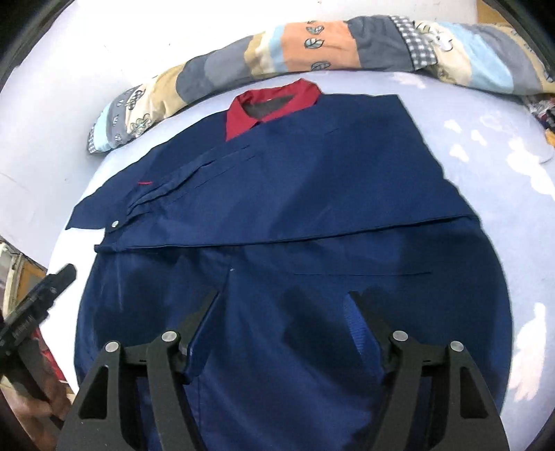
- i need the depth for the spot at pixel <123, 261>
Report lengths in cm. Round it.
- 24 centimetres
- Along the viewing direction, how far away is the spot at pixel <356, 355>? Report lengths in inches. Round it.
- 5 inches
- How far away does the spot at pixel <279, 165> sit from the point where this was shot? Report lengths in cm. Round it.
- 23 centimetres
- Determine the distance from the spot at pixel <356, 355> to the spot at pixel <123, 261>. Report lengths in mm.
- 296 millimetres
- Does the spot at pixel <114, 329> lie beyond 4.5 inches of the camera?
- Yes
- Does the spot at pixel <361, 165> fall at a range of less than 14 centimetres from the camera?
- No
